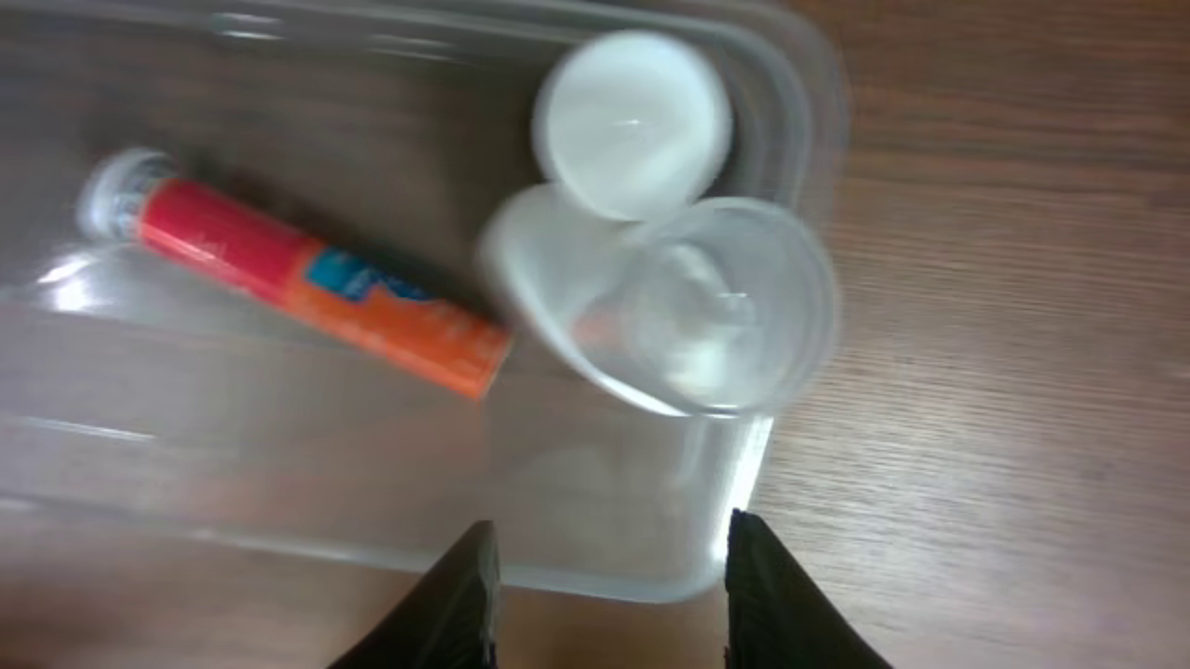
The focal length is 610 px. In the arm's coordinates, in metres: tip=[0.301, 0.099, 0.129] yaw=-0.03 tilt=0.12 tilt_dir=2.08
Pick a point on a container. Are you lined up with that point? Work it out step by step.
Container: at (205, 426)
Going straight down, the gripper lands at: (614, 306)
Offset right in the image ≈ -0.174 m
Offset up in the image ≈ -0.059 m
Image right, in the arm's axes = (cos(yaw), sin(yaw)) = (cos(-0.03), sin(-0.03)) = (1.000, -0.030)
Image up, in the arm's axes = (-sin(yaw), cos(yaw)) = (0.030, 1.000)
Move = offset right × image right + offset up × image up = -0.174 × (1.000, -0.030) + (-0.059) × (0.030, 1.000) = (-0.176, -0.054) m
Target = tip + move = (0.301, 0.099) + (-0.176, -0.054) = (0.125, 0.045) m
Distance to move = √((-0.176)² + (-0.054)²) = 0.184 m
Lined up (within 0.02 m)? 0.184 ≥ 0.02, so no
